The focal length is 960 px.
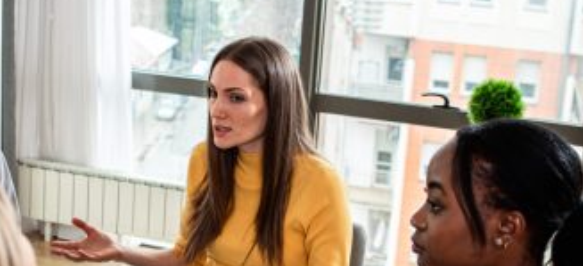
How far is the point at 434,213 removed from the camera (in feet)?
5.61

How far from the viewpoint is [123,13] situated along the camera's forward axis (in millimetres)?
4618

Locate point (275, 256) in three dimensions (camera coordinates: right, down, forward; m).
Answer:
(-0.04, 0.30, 2.30)

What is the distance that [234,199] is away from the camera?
7.91 feet

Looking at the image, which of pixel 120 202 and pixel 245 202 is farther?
pixel 120 202

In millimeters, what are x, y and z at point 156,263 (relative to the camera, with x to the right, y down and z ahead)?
(-355, 341, 2493)

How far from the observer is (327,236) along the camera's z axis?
2269mm

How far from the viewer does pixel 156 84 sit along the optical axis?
4.79 m

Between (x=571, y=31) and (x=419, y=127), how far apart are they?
0.77 metres

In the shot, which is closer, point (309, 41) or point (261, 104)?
point (261, 104)

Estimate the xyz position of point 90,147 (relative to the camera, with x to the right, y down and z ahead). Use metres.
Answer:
(-1.01, 0.07, 4.80)

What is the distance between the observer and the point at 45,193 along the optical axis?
4.80m

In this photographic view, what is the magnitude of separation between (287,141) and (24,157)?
285 cm

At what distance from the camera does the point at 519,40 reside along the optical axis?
4229 millimetres

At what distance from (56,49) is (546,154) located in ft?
11.5

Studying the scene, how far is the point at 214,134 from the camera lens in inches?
94.7

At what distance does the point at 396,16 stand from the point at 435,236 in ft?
9.03

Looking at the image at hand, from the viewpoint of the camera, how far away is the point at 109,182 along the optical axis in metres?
4.65

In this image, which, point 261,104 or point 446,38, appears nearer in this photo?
point 261,104

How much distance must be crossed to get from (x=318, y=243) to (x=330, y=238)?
3cm

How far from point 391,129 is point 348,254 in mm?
2227
